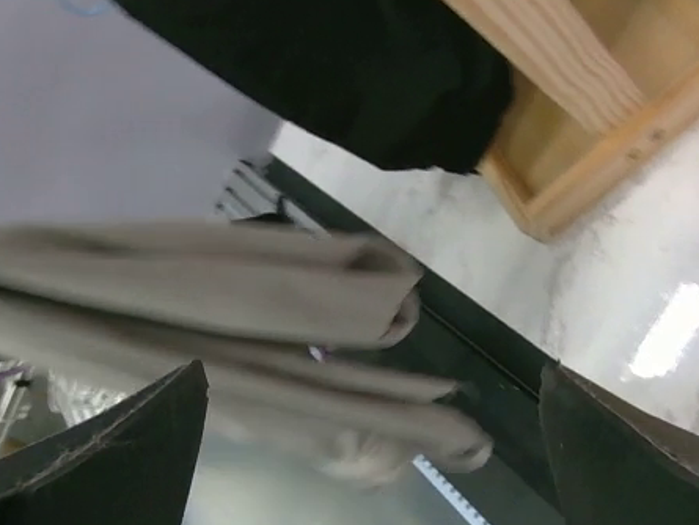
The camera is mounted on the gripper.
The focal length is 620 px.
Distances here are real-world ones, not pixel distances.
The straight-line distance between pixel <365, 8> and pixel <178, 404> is forty-two centimetres.
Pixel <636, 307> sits forty-nine centimetres from the camera.
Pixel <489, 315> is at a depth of fifty-nine centimetres.
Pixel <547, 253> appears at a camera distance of fifty-five centimetres.
